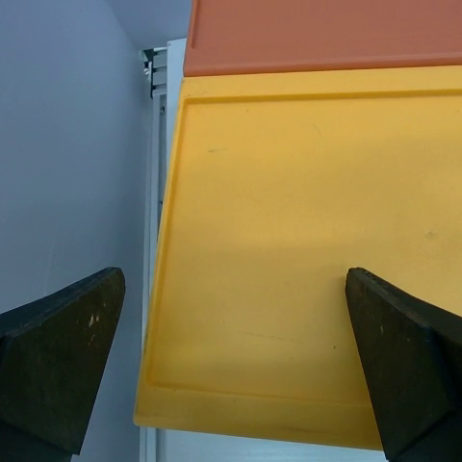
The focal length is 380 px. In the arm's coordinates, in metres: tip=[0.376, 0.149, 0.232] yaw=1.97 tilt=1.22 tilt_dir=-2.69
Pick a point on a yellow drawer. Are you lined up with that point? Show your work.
Yellow drawer: at (412, 175)
Where the gripper would land if lowered vertically: (239, 283)
Error right in the image ~ 0.076 m
Error up in the image ~ 0.045 m
Image right, in the arm's axes = (cos(yaw), sin(yaw)) = (cos(1.97), sin(1.97)) = (-0.389, 0.921)
Image up, in the arm's axes = (-sin(yaw), cos(yaw)) = (-0.921, -0.389)
Move = error right * image right + error up * image up = 0.076 * (-0.389, 0.921) + 0.045 * (-0.921, -0.389) = (-0.071, 0.052) m
Target = tip + move = (0.376, 0.149) + (-0.071, 0.052) = (0.305, 0.201) m
Length of the move = sqrt((-0.071)**2 + 0.052**2) = 0.088 m
Lined up (within 0.02 m)? 0.088 >= 0.02, so no
